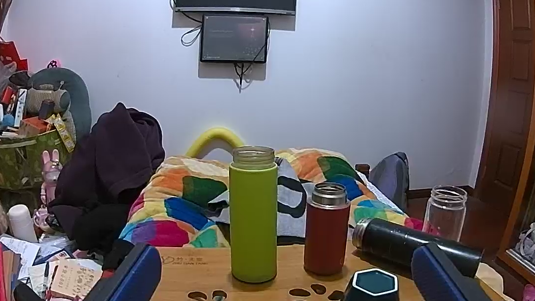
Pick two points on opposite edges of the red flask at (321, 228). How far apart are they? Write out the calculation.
Physical span ~ 5.9 cm
Opposite edges: (305, 228), (347, 230)
Span in pixels = sqrt((347 - 305)**2 + (230 - 228)**2) = 42 px
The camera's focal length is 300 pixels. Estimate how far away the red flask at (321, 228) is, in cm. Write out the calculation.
Depth = focal length * physical span / span in pixels = 300 * 5.9 / 42 = 42.1 cm
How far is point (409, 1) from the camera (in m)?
1.871
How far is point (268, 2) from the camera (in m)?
1.654
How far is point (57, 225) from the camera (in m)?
0.765
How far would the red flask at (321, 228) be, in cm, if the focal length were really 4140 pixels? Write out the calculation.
Depth = focal length * physical span / span in pixels = 4140 * 5.9 / 42 = 581.6 cm
